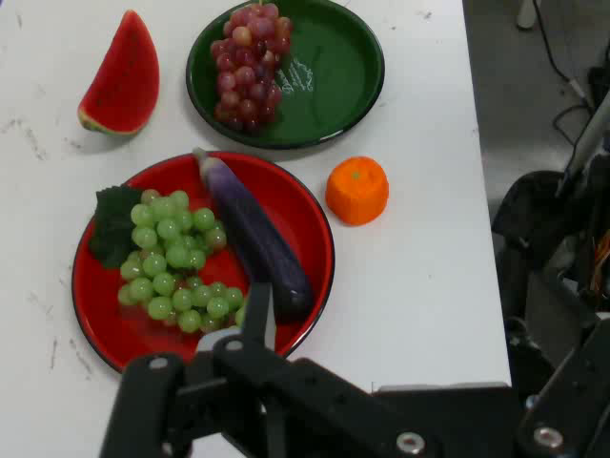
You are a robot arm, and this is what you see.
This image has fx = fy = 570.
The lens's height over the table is 52.2 cm.
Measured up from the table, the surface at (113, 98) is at 6.5 cm.
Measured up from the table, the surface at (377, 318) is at 0.0 cm.
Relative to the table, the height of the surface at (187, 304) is 5.9 cm.
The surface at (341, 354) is 0.0 cm above the table.
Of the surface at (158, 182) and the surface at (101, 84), the surface at (158, 182) is lower.
